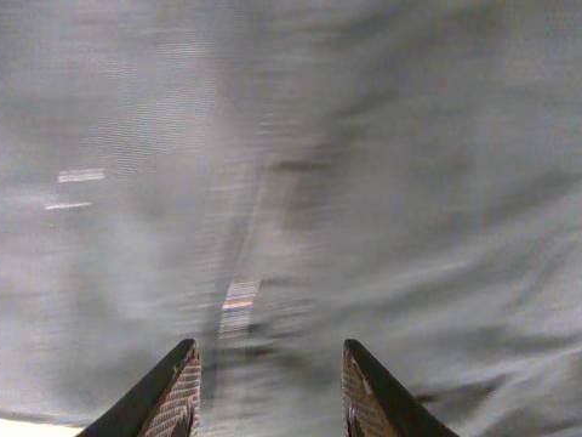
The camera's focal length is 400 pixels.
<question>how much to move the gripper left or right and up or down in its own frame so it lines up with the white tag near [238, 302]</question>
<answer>left: 1.5 centimetres, down: 3.7 centimetres</answer>
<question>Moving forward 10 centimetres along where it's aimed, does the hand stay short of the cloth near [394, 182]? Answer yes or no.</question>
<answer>no</answer>
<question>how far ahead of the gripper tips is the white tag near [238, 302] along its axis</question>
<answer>6.8 centimetres</answer>
